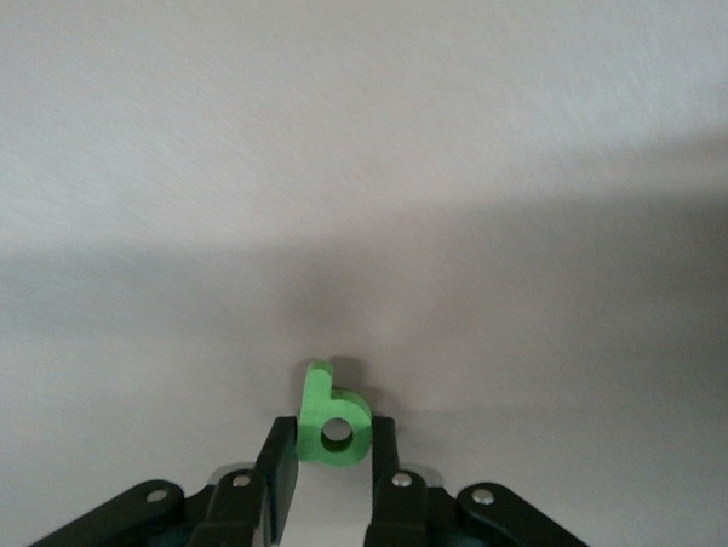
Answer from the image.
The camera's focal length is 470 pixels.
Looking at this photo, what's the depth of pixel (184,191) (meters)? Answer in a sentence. In this image, the depth of pixel (184,191) is roughly 0.154 m.
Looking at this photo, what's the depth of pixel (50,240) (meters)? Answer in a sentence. In this image, the depth of pixel (50,240) is roughly 0.159 m.
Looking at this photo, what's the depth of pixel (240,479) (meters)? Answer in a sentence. In this image, the depth of pixel (240,479) is roughly 0.117 m.
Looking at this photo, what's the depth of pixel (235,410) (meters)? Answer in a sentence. In this image, the depth of pixel (235,410) is roughly 0.164 m.
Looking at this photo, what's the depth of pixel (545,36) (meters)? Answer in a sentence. In this image, the depth of pixel (545,36) is roughly 0.141 m.
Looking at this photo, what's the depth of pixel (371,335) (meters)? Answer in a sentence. In this image, the depth of pixel (371,335) is roughly 0.157 m.
